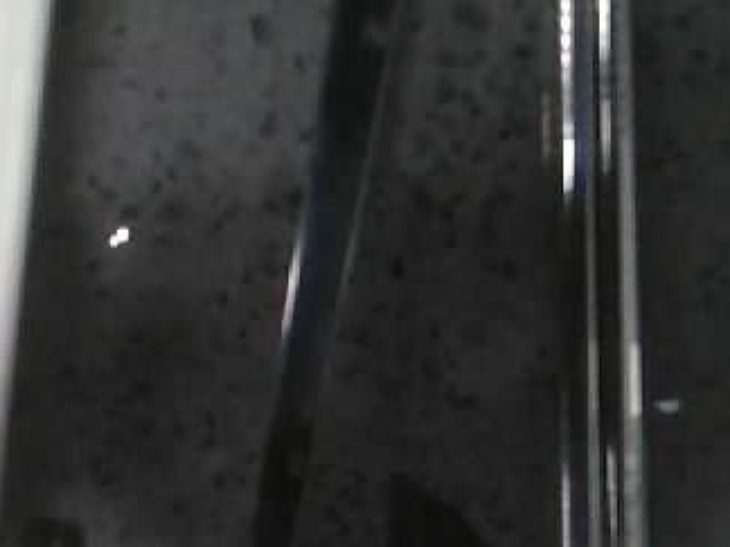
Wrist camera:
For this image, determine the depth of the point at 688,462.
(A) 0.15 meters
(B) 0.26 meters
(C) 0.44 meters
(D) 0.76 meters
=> (A) 0.15 meters
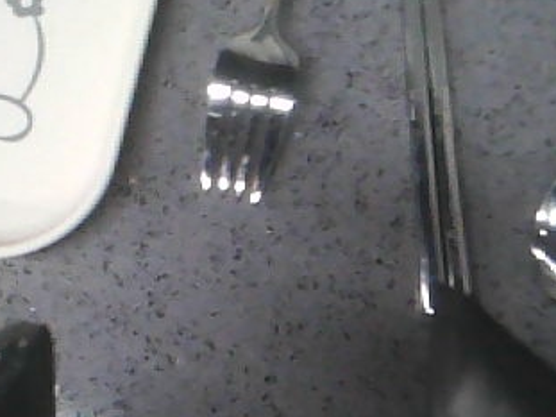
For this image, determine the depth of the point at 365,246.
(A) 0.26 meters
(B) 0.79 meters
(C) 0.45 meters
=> (A) 0.26 meters
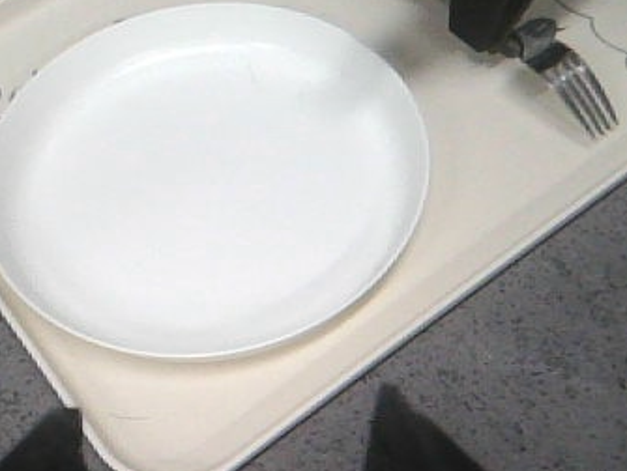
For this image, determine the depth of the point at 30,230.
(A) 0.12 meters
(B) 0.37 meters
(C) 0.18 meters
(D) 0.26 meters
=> (B) 0.37 meters
